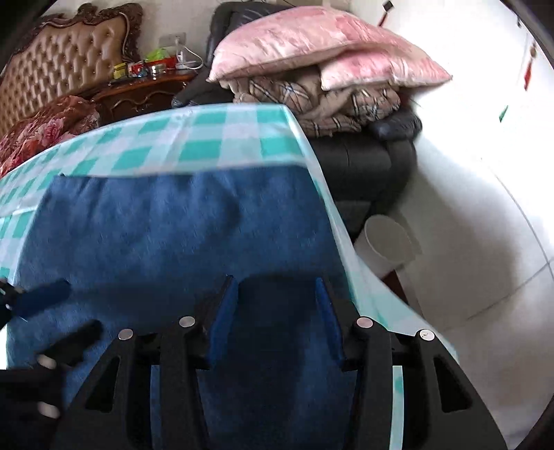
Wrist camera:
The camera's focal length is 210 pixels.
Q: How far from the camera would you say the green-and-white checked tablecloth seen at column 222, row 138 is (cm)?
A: The z-distance from the camera to the green-and-white checked tablecloth seen at column 222, row 138 is 28.3 centimeters.
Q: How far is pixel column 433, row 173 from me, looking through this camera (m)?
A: Pixel column 433, row 173 appears at a camera distance of 0.624 meters.
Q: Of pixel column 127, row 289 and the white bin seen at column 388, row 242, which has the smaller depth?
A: When pixel column 127, row 289 and the white bin seen at column 388, row 242 are compared by distance to the camera, the closer is pixel column 127, row 289.
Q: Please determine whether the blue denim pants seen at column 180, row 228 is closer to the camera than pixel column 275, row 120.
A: yep
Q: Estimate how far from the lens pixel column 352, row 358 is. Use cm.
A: The range from the camera to pixel column 352, row 358 is 6.2 centimeters.
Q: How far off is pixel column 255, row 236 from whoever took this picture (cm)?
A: The camera sees pixel column 255, row 236 at a depth of 13.2 centimeters.
